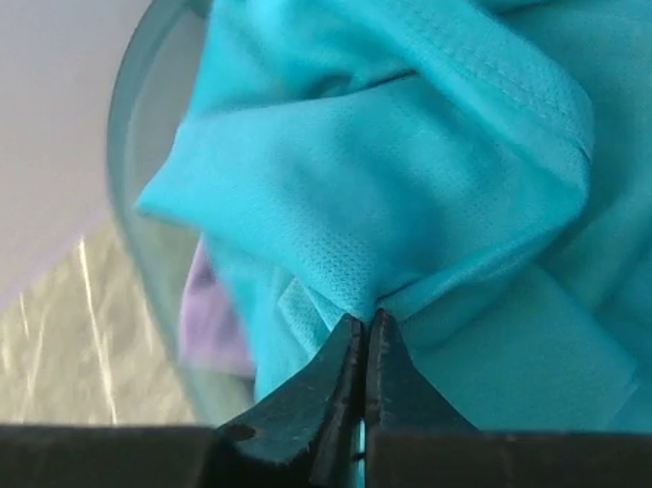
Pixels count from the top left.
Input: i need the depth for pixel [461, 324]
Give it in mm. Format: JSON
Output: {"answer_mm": 142}
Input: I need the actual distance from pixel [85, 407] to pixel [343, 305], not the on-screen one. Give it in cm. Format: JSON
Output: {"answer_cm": 29.8}
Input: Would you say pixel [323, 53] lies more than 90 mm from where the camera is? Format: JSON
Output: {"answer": true}
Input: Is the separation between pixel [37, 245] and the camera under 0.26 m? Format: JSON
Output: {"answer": false}
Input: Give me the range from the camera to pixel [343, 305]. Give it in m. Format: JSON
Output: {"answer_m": 0.135}
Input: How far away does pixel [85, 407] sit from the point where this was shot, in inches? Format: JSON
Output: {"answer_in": 14.7}
